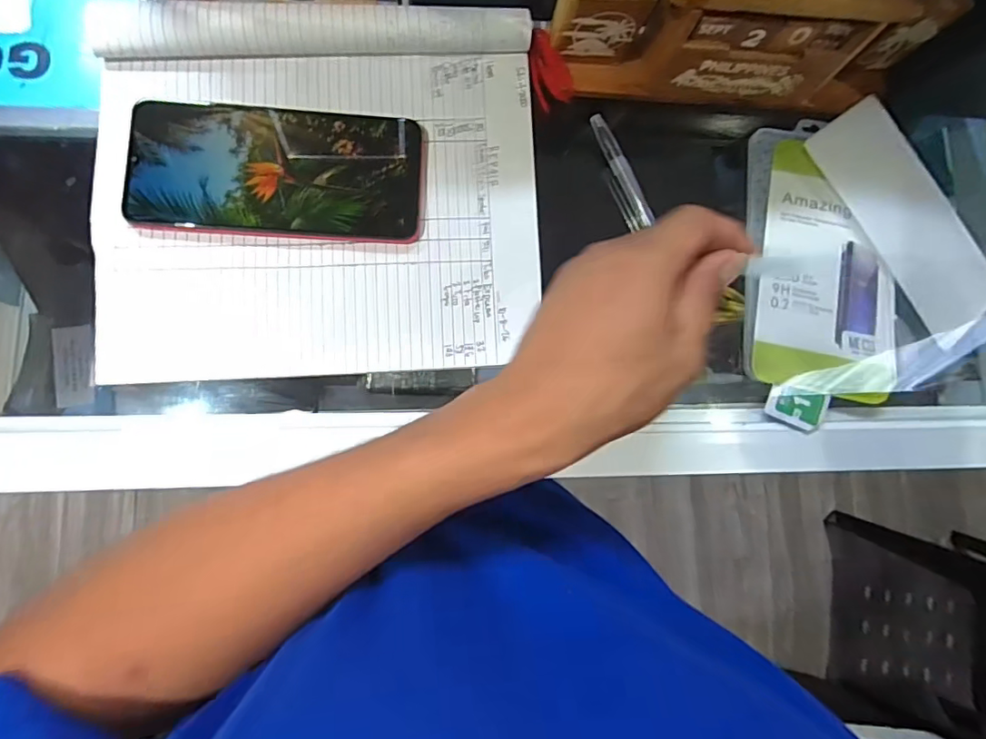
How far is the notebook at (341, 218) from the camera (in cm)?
30.4
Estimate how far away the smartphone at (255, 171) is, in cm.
30.3
